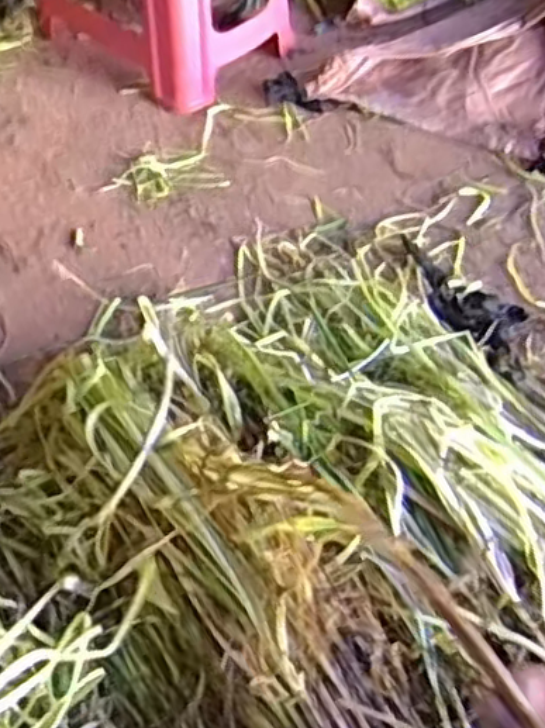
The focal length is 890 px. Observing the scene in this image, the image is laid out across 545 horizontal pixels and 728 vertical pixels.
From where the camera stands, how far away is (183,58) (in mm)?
1193

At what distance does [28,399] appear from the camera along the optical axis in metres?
0.913

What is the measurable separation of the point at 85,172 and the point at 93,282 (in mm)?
208

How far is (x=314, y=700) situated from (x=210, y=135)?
0.808 m

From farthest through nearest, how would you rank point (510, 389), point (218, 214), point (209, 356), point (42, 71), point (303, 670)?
point (42, 71)
point (218, 214)
point (510, 389)
point (209, 356)
point (303, 670)

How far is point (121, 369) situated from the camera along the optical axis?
2.782 ft

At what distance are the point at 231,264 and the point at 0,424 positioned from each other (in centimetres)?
34.2

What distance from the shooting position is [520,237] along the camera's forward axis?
3.696 ft

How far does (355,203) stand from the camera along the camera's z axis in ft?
3.766

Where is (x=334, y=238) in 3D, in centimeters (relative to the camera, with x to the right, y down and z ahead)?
(7.6, -15.6, 110.2)

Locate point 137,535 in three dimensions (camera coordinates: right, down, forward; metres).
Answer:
(-0.112, 0.142, 0.737)

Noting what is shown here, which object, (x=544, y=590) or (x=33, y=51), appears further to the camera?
(x=33, y=51)

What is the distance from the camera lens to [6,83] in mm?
1268

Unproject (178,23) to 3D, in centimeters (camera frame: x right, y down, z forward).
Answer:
(-12.5, -45.0, 115.7)

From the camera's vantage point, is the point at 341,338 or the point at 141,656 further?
the point at 341,338

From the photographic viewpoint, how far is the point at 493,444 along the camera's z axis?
74.8cm

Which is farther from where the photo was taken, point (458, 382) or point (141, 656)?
point (458, 382)

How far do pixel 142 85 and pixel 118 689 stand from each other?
873mm

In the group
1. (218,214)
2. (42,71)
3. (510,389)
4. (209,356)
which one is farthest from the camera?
(42,71)

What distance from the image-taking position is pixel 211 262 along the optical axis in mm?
1089

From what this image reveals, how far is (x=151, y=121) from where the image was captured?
4.061 feet

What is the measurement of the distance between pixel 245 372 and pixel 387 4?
31.93 inches

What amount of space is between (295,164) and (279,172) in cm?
2.6
